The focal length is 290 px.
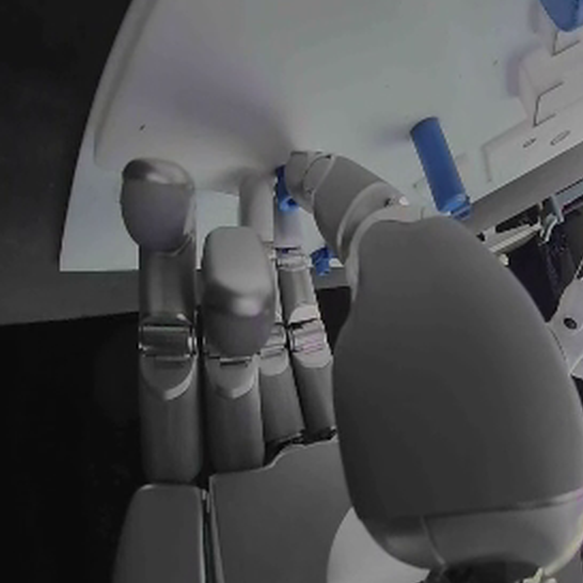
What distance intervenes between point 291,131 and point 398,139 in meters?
0.07

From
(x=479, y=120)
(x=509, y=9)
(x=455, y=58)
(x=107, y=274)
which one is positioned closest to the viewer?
(x=509, y=9)

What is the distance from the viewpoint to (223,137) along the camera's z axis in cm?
10.1

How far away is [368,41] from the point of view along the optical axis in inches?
3.32

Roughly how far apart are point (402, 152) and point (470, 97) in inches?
2.00

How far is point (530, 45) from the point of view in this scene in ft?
0.29

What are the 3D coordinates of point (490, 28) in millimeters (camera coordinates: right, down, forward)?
(80, -92, 82)

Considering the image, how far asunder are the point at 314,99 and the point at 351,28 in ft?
0.09

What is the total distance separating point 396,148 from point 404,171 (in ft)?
0.11

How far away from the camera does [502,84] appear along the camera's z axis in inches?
4.58

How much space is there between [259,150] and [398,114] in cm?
7.1

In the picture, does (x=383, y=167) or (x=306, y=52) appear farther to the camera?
(x=383, y=167)

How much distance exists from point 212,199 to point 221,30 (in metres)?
0.08

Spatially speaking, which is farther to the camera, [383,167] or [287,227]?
[383,167]

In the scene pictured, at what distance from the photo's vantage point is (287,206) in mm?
136

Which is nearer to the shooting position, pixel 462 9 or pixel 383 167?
pixel 462 9

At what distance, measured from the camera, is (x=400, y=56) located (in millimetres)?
93

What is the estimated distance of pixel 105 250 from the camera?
0.16 meters

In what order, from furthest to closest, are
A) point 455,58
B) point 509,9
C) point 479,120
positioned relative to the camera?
point 479,120 > point 455,58 > point 509,9

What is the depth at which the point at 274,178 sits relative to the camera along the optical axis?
0.14m

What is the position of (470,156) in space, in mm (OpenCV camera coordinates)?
(143, -89, 191)

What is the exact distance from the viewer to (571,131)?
0.17 metres

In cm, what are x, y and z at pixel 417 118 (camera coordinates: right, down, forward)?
(6.6, -7.6, 13.4)
